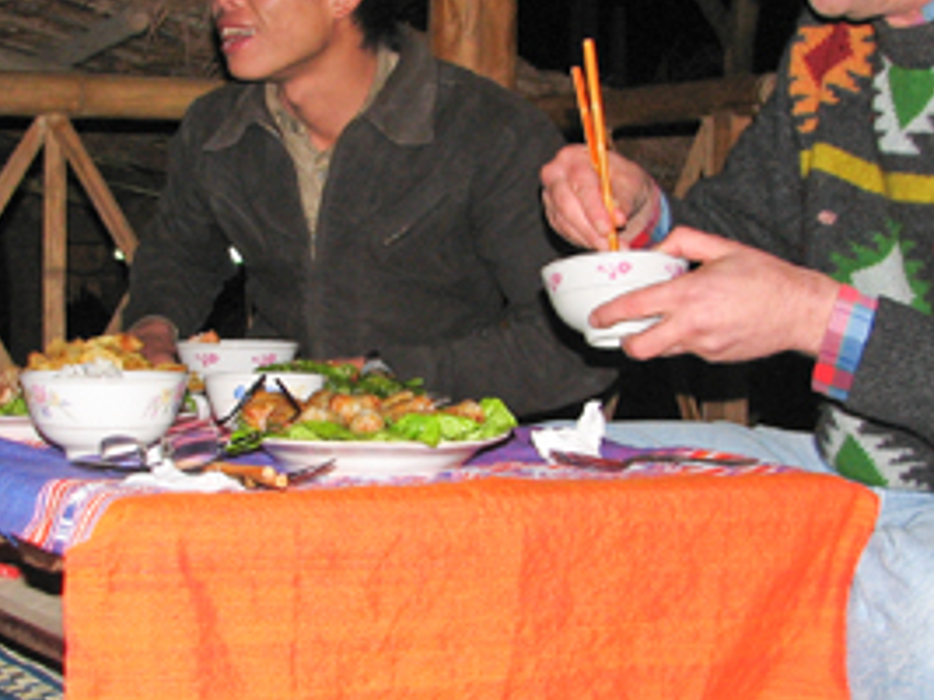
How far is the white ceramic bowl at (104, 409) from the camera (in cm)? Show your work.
Opposite edges: (22, 391), (186, 390)
Real span ≈ 18.0 cm
Span in the image = √((186 - 22)² + (391 - 390)²) = 164 px
Focal length ≈ 1390 px
Distance = focal length · real span / span in the image = 1390 · 18.0 / 164 = 152.6 cm
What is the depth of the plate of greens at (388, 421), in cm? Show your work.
Opposite edges: (228, 419), (506, 438)
Real span ≈ 29.6 cm
Span in the image = √((506 - 228)² + (438 - 419)²) = 279 px
Distance = focal length · real span / span in the image = 1390 · 29.6 / 279 = 147.5 cm
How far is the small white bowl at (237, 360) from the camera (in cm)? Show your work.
Opposite edges: (180, 362), (295, 342)
Real span ≈ 17.9 cm
Span in the image = √((295 - 180)² + (362 - 342)²) = 117 px
Distance = focal length · real span / span in the image = 1390 · 17.9 / 117 = 212.7 cm
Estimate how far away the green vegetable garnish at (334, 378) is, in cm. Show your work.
Opposite edges: (257, 372), (423, 387)
Real span ≈ 22.1 cm
Span in the image = √((423 - 257)² + (387 - 372)²) = 167 px
Distance = focal length · real span / span in the image = 1390 · 22.1 / 167 = 183.9 cm
